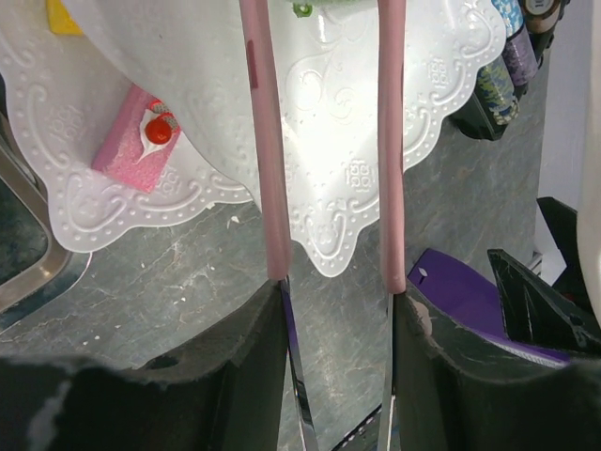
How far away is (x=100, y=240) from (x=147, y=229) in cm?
4.2

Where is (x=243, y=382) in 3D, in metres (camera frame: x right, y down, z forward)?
(-0.010, 0.027, 0.071)

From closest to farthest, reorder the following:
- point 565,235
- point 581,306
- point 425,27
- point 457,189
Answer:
point 425,27 < point 581,306 < point 565,235 < point 457,189

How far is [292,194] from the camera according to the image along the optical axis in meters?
0.19

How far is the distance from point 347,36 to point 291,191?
2.97 inches

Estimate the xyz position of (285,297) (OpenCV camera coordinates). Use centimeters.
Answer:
(-0.4, 2.1, 11.8)

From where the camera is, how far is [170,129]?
0.23 m

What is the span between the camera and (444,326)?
0.293ft

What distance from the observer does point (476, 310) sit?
0.44 metres

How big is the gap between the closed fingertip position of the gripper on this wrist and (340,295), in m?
0.29

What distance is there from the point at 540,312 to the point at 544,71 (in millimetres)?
478

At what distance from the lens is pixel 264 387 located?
89 millimetres

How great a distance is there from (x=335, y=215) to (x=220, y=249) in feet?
0.48

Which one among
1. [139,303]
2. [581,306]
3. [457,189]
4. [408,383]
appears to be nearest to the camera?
[408,383]

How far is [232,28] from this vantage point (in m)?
0.15

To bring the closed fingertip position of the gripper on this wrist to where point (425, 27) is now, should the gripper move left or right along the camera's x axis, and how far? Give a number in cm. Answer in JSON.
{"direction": "right", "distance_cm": 5.4}

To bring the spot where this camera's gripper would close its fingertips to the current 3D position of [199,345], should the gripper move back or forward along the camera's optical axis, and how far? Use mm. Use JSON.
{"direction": "back", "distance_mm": 64}

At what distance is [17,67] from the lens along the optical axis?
0.703 ft

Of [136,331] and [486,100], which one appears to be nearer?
[136,331]

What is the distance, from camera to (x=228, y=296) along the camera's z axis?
0.34 meters

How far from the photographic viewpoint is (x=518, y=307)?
0.31 metres

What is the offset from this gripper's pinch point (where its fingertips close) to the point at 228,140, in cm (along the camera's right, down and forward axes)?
(-4.1, -5.1, 0.9)

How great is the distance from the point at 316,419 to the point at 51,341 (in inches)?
11.62

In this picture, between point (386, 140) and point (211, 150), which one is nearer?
point (386, 140)

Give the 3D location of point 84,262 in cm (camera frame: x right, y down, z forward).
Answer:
(-13.2, 2.3, 26.4)

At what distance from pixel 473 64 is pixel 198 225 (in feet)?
0.72
